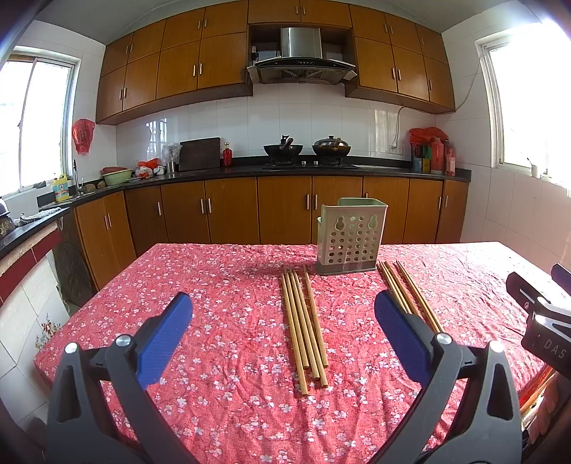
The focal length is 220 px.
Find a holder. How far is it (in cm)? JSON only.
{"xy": [352, 235], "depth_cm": 41.0}
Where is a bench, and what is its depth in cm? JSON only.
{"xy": [213, 285], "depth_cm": 39.9}
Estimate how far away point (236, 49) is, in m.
1.300
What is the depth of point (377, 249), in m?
0.432
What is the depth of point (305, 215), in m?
1.585
